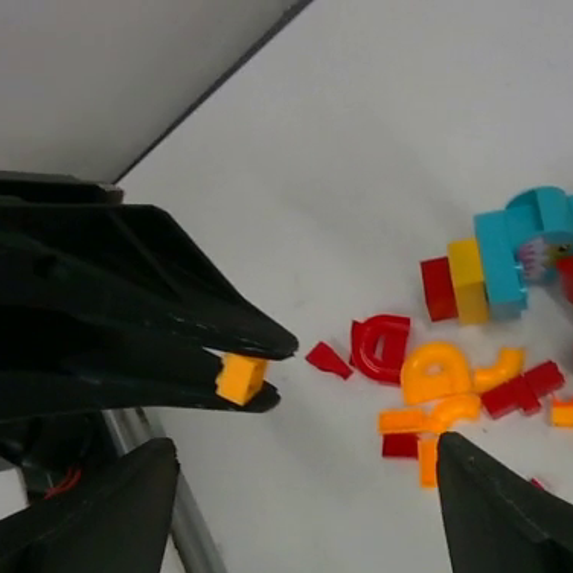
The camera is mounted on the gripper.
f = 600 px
Operator: Suppose the picture is rotated 360 degrees. Which side of the gripper would the orange-yellow rounded block located at <435, 369> then be on, left or right?
Robot: Right.
Operator: If the orange-yellow rounded block located at <435, 369> were moved to the opposite side of the gripper, would it then be to the left of the gripper from the camera's view?
Robot: Yes.
